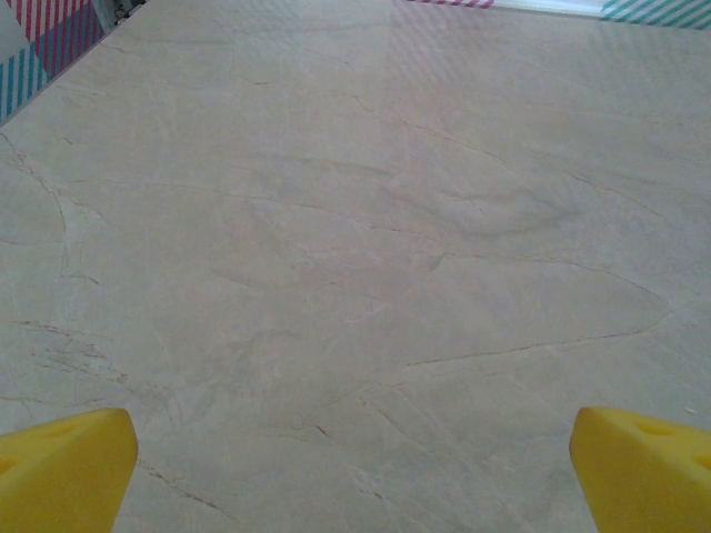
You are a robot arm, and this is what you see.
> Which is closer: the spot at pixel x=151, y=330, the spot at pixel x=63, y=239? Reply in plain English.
I'd say the spot at pixel x=151, y=330.
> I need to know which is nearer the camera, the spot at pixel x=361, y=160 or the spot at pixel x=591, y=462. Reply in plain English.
The spot at pixel x=591, y=462 is nearer.
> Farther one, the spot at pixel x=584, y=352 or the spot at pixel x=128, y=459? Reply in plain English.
The more distant is the spot at pixel x=584, y=352.
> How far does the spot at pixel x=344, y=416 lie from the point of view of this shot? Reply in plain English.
Around 6.1 inches.
